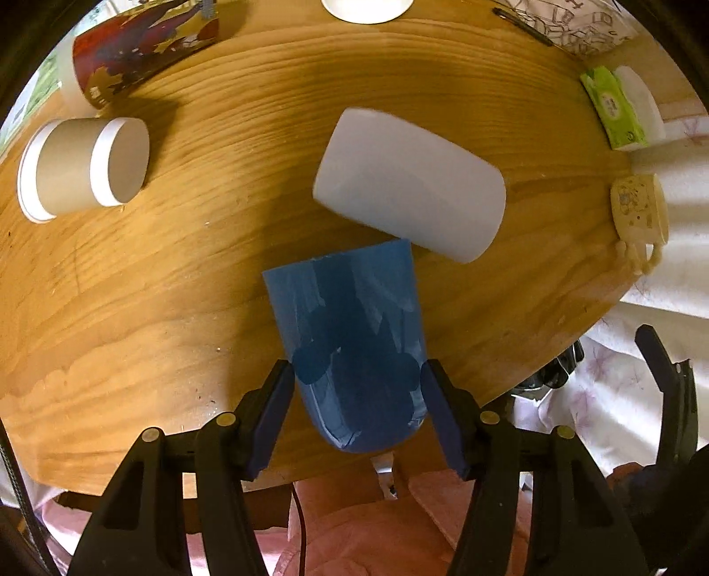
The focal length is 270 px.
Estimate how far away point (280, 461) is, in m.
0.163
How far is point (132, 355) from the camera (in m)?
0.133
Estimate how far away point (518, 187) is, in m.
0.180
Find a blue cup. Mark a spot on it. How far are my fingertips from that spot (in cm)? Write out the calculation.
Where the fingertips would meet: pixel (355, 367), depth ~ 13.1 cm
Blue cup: pixel (348, 313), depth ~ 9.9 cm
Ahead = object depth - fingertip depth = 9.9 - 13.1 = -3.2 cm
Right of the fingertips ~ -0.2 cm
Down from the fingertips ~ -2.9 cm
Distance = sqrt(ahead**2 + right**2 + down**2) = sqrt((-3.2)**2 + (-0.2)**2 + (-2.9)**2) = 4.3 cm
